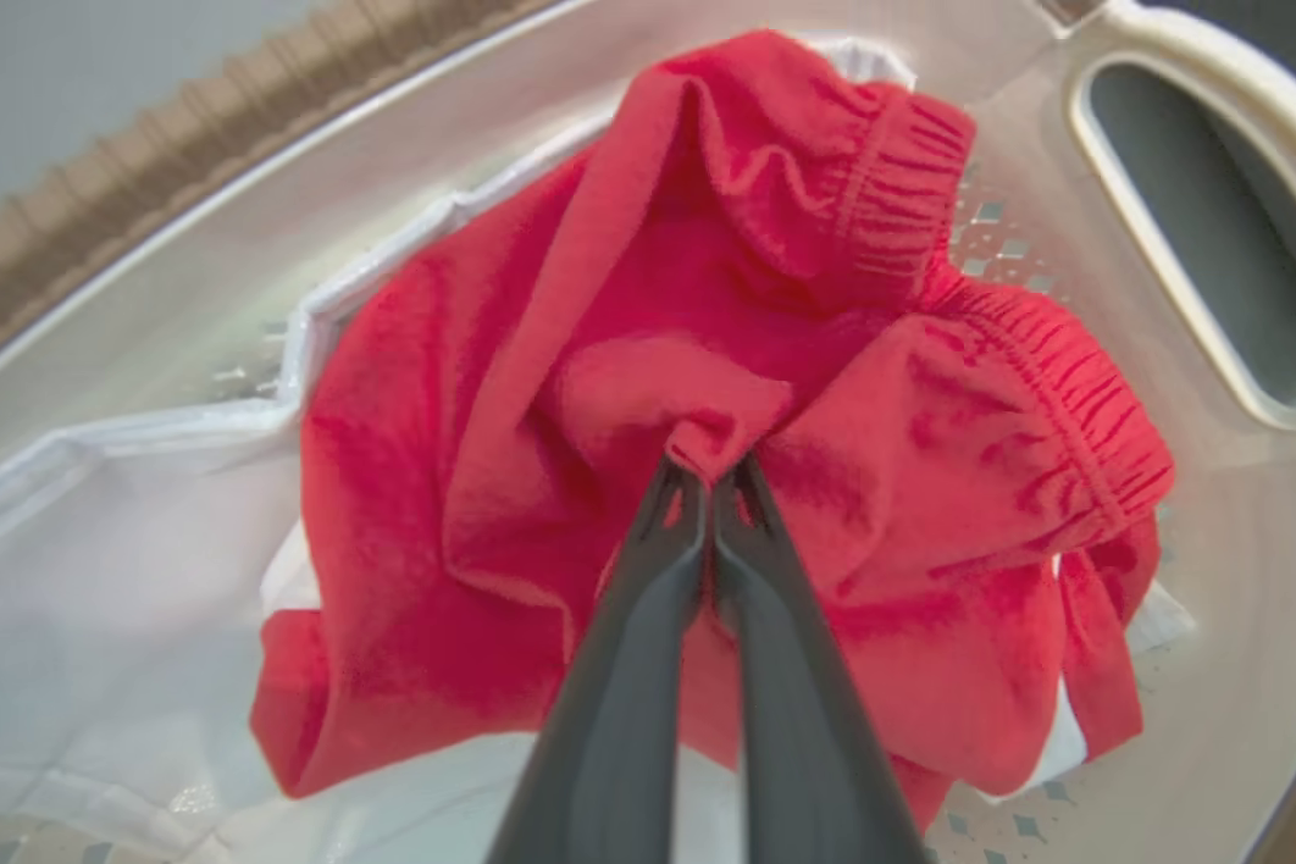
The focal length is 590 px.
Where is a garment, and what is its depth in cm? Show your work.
Location: (704, 306)
Endpoints: (312, 404), (1160, 442)
Apparent span = sqrt((1160 - 312)^2 + (442 - 404)^2) = 849 px
Actual span: about 17.5 cm
Depth = focal length * actual span / apparent span = 590 * 17.5 / 849 = 12.2 cm
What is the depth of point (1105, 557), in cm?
15.4
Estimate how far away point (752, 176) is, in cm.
11.1
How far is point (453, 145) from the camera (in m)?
0.116
